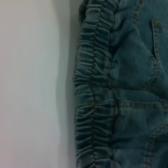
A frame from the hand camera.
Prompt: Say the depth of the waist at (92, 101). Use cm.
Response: 21.7 cm.

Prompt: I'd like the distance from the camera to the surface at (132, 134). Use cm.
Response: 23.1 cm.

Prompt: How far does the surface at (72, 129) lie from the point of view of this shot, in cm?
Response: 21.3 cm.

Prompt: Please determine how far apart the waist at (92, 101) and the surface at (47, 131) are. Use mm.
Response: 53 mm.

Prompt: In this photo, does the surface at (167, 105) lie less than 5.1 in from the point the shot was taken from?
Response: No.

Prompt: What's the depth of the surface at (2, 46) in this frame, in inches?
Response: 7.5 in.

